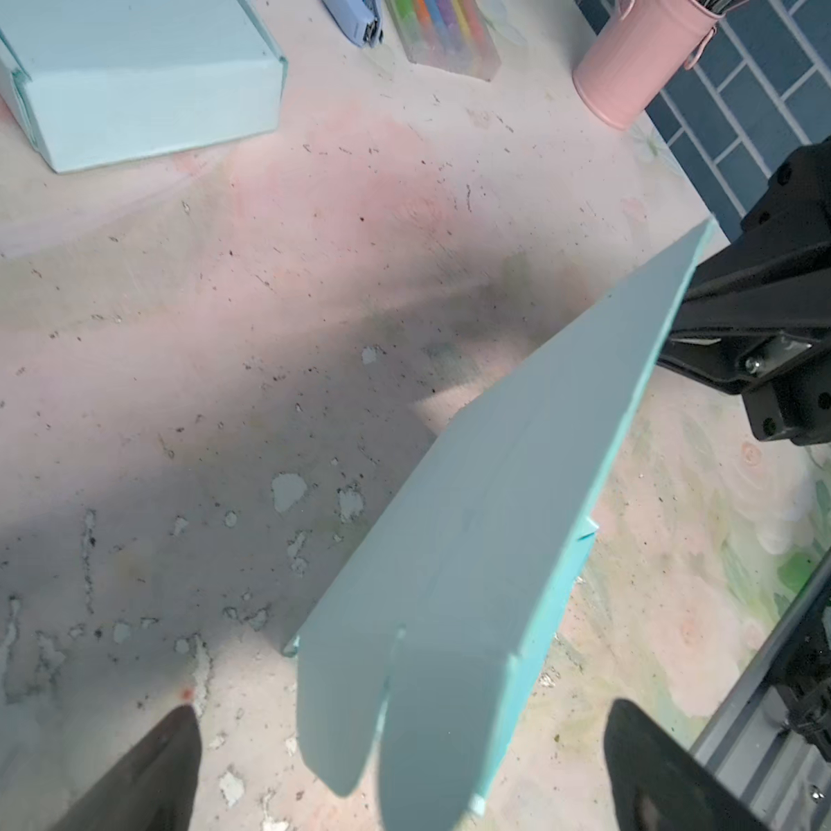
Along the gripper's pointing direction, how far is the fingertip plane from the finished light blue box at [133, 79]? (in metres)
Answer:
Roughly 0.250 metres ahead of the tips.
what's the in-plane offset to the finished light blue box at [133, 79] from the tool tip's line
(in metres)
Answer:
Slide 0.139 metres left and 0.144 metres up.
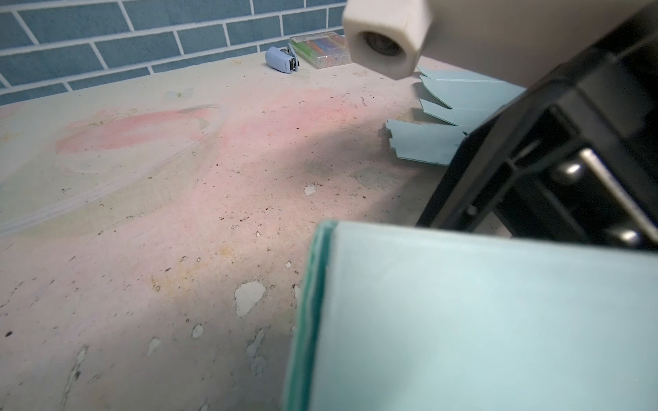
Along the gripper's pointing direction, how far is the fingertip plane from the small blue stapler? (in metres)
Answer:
Roughly 0.401 metres ahead of the tips.
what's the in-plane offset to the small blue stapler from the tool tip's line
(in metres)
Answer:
Slide 0.058 metres left and 0.144 metres up.
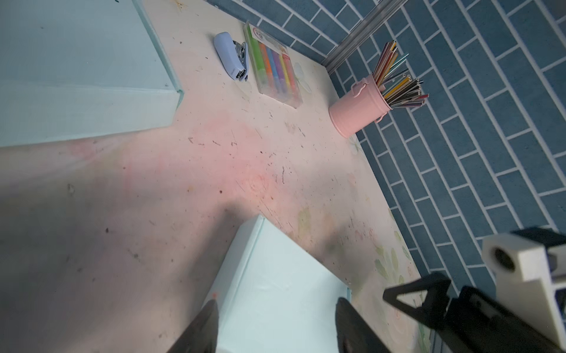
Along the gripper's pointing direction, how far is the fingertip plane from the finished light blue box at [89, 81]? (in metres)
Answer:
Roughly 0.097 metres ahead of the tips.
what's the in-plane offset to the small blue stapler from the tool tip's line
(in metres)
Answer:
Slide 0.058 metres left and 0.130 metres up.
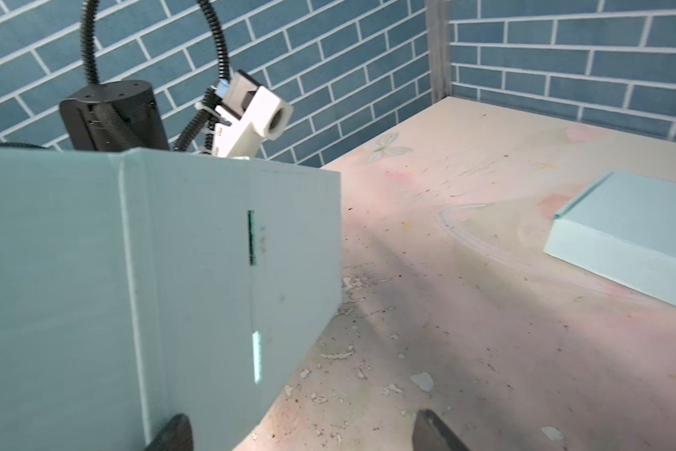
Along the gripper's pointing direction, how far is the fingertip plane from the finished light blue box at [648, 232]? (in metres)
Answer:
Roughly 0.210 metres ahead of the tips.
